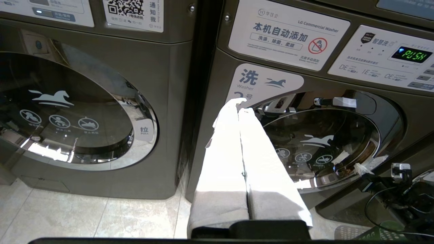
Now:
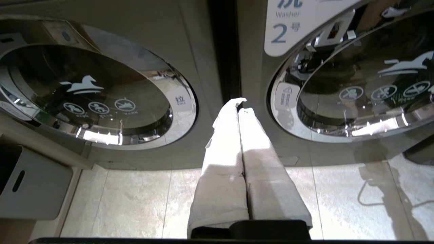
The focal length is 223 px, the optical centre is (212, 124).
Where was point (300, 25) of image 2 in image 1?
[252, 96]
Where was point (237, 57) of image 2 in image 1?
[202, 107]
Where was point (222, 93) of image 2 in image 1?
[181, 134]
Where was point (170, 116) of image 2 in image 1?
[128, 142]
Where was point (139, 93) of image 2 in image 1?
[107, 117]
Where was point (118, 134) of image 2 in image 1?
[69, 151]
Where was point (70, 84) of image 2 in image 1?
[40, 94]
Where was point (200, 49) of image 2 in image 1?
[174, 94]
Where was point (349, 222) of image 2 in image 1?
out of view
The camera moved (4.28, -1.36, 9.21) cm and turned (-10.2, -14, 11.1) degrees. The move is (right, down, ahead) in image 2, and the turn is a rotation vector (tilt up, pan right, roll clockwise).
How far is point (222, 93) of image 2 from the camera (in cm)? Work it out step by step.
Same point in image 1: (181, 134)
Lens distortion: small
With the camera's turn undone = (181, 134) rotated by (10.2, 14, -11.1) degrees = (234, 95)
Parallax in x = 234 - 222 = 12 px
Pixels from centre = 234 - 212 = 22 px
Depth = (focal length · move right - pixels from centre · move ahead) / parallax = (223 · 4.28 - 22 · 9.21) / 12 = (954.44 - 202.62) / 12 = 751.82 / 12 = 62.7 cm
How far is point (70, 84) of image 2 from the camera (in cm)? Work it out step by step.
Same point in image 1: (40, 94)
Lens distortion: small
With the camera's turn undone = (40, 94) rotated by (10.2, 14, -11.1) degrees = (106, 85)
Parallax in x = 106 - 70 = 36 px
Pixels from centre = 106 - 212 = -106 px
Depth = (focal length · move right - pixels from centre · move ahead) / parallax = (223 · 4.28 - (-106) · 9.21) / 36 = (954.44 - (-976.26)) / 36 = 1930.7 / 36 = 53.6 cm
